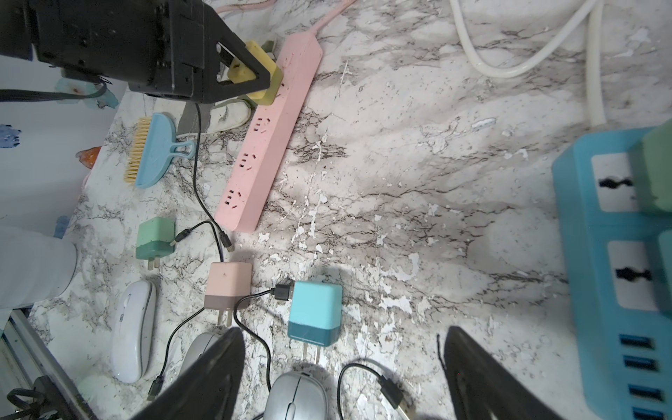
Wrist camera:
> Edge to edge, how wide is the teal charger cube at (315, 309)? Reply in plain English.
I'd say 4.3 cm.
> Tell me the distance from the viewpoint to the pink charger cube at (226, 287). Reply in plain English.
About 23.7 cm.
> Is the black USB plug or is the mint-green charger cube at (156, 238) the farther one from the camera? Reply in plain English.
The mint-green charger cube, it's more distant.
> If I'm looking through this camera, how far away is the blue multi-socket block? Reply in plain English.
Roughly 13.6 cm from the viewpoint.
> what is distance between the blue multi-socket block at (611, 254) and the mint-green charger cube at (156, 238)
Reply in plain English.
Roughly 42.6 cm.
